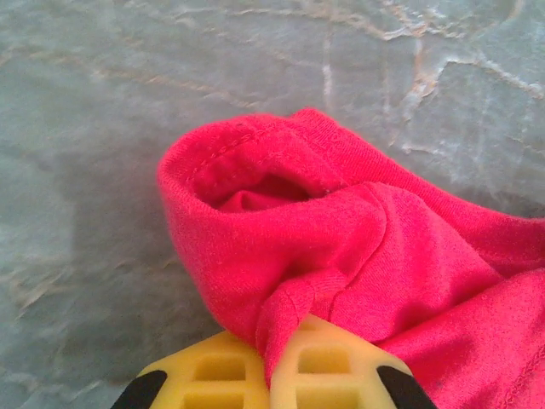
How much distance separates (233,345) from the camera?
73 millimetres

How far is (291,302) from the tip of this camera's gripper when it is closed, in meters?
0.023

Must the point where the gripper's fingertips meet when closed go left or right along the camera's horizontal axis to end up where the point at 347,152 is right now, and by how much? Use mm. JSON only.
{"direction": "right", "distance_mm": 23}

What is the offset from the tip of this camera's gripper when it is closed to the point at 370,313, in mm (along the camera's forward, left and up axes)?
(6, -29, 3)

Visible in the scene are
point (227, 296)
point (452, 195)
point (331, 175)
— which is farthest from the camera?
point (452, 195)

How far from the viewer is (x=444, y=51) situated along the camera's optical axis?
0.396 feet

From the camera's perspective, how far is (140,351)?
0.088 metres

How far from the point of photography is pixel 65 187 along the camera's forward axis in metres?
0.079

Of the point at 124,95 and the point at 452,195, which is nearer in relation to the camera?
the point at 124,95

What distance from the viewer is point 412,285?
105 mm

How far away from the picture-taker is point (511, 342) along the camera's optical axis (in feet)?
0.362

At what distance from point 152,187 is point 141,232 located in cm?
1.2

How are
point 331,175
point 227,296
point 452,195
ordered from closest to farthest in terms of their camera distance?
point 227,296 → point 331,175 → point 452,195

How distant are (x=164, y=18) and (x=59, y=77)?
0.097ft

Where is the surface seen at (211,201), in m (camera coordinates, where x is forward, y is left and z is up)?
(0.088, 0.015, 0.001)

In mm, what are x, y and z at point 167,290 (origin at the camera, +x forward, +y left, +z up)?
(90, 27, -23)

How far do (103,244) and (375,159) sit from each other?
0.081 metres

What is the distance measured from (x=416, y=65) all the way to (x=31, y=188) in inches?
4.83

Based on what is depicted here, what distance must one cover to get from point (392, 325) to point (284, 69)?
0.279ft

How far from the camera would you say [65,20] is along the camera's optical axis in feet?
0.253

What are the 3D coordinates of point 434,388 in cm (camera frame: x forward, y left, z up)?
(9.9, -5.0, -5.5)

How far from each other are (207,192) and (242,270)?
0.023 metres

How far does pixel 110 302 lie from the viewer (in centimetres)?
8.5

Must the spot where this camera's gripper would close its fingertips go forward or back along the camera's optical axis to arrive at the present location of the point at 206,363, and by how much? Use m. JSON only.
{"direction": "back", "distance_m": 0.023}

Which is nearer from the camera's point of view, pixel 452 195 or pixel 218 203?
pixel 218 203

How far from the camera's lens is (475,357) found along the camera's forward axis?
0.342 feet
